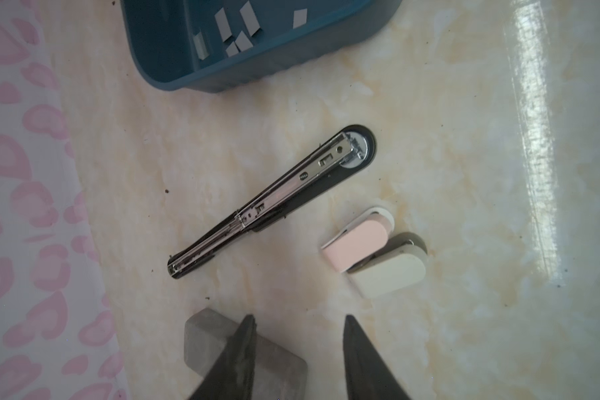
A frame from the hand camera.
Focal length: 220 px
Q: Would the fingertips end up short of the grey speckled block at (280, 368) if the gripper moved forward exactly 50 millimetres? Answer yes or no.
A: Yes
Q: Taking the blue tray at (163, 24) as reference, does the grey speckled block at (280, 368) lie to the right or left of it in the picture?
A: Right
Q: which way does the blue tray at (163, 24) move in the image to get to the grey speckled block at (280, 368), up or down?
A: Down
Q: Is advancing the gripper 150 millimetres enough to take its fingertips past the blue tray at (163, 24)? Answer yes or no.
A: No
